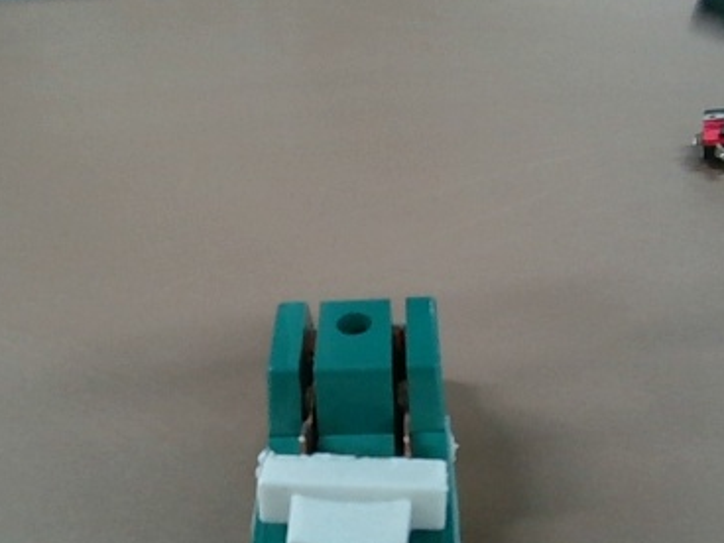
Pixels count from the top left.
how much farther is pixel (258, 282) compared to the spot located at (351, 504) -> 14.7 cm.
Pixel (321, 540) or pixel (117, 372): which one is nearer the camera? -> Pixel (321, 540).
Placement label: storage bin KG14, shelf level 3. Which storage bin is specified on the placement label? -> Storage bin KG14
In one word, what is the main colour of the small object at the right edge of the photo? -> Red
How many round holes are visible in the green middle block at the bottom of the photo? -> One round hole
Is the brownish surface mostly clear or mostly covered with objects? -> The brownish surface is mostly clear.
